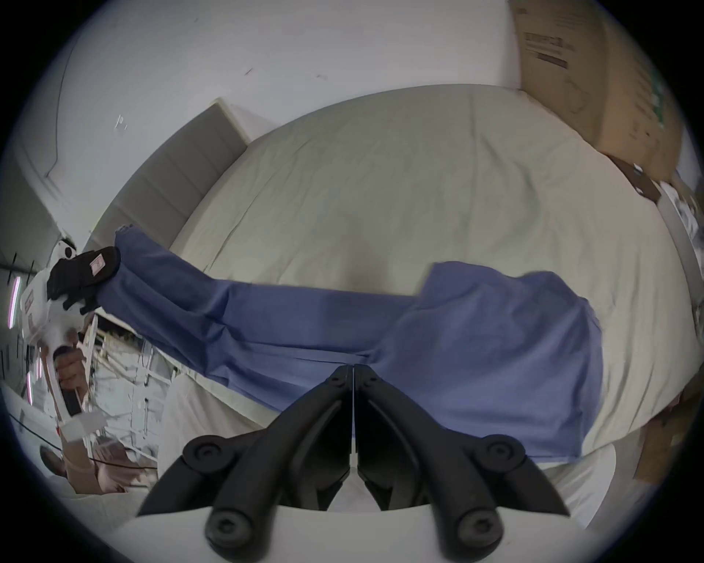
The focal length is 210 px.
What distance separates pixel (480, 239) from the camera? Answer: I'd say 21.5 cm.
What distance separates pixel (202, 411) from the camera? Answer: I'd say 24.1 cm.
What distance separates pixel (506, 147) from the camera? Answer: I'd say 27.2 cm.
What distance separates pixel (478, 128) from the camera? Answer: I'd say 32.7 cm.
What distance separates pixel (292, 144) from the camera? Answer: I'd say 59.9 cm.
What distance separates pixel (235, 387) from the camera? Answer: I'd say 23.0 cm.
